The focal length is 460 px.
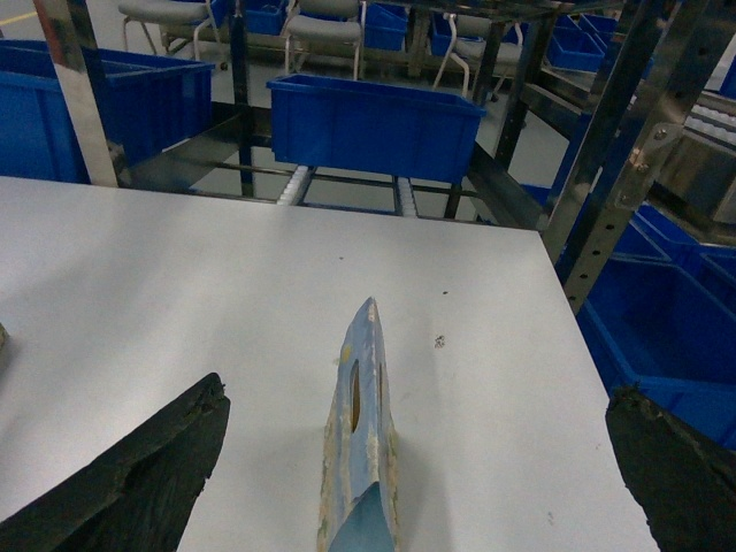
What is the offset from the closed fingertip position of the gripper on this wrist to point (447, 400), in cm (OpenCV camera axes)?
(5.2, 7.8, 30.4)

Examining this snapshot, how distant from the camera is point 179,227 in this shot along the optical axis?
0.569m

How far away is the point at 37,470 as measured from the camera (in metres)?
0.324

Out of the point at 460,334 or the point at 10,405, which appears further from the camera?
the point at 460,334

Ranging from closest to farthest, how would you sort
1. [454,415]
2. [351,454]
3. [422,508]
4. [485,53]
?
[351,454] < [422,508] < [454,415] < [485,53]

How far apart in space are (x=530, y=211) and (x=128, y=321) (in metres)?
0.644

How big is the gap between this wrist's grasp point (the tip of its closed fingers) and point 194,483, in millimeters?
49

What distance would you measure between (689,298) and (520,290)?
74.9 centimetres

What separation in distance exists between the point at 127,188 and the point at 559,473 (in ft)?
2.084

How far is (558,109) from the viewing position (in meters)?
0.911

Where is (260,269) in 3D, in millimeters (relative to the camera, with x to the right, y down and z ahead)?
(-132, -18, 521)

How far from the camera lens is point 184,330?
0.439 metres

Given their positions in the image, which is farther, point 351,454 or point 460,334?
point 460,334

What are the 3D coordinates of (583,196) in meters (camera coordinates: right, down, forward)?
(0.274, -0.119, 0.614)

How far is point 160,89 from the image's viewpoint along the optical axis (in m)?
0.913

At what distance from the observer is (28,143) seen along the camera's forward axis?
25.92 inches

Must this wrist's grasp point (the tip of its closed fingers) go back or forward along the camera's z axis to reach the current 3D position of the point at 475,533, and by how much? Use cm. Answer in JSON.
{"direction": "forward", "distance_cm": 21.9}

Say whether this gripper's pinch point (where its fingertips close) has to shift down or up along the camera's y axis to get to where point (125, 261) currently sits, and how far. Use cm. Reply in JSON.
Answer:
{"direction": "up", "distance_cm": 4.9}

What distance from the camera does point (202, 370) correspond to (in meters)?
0.405

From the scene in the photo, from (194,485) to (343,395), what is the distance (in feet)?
0.598

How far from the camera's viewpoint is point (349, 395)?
10.28 inches

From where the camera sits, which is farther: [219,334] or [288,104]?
[288,104]

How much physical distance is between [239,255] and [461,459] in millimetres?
333

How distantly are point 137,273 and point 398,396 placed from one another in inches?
12.34

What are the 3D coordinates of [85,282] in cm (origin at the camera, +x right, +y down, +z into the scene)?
(-30.4, -0.3, 47.8)

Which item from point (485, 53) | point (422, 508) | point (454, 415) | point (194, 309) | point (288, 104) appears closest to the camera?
point (422, 508)

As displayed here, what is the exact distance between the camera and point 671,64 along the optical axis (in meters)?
0.532
